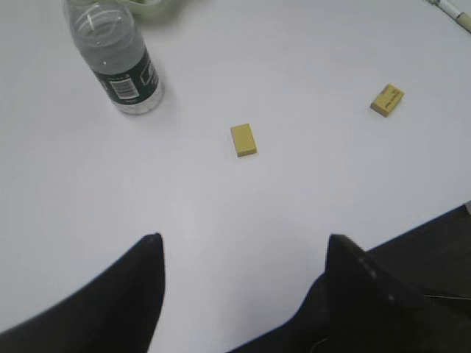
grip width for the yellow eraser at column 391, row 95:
2.0 cm
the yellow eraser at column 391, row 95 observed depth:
39.7 cm
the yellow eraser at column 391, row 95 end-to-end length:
3.3 cm
